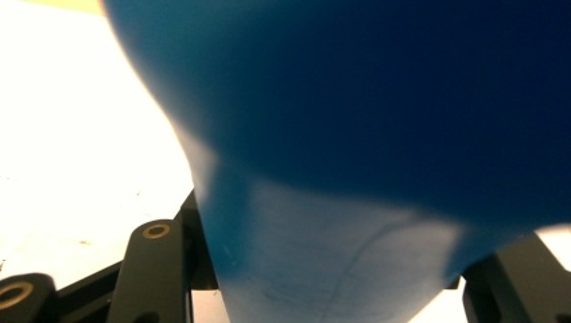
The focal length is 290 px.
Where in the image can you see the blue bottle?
(350, 155)

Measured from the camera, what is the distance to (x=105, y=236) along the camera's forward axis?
0.554 ft

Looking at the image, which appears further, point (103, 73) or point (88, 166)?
point (103, 73)

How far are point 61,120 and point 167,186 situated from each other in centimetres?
11.2

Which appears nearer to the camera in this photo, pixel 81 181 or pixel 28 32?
pixel 81 181

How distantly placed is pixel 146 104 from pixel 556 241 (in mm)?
305

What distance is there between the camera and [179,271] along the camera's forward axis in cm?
6.2

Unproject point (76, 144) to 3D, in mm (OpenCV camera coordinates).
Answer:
(-151, -12, 210)

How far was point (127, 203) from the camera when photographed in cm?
18.2

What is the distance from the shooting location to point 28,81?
0.251m

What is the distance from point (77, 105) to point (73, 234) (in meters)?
0.119

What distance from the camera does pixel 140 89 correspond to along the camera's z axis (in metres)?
0.251

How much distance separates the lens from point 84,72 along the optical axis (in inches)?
10.33

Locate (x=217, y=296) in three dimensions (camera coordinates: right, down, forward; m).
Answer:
(-0.035, 0.071, 0.152)

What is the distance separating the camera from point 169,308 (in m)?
0.053

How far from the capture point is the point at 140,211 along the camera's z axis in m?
0.180

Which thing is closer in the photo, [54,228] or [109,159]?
[54,228]

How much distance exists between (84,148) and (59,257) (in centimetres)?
8.1
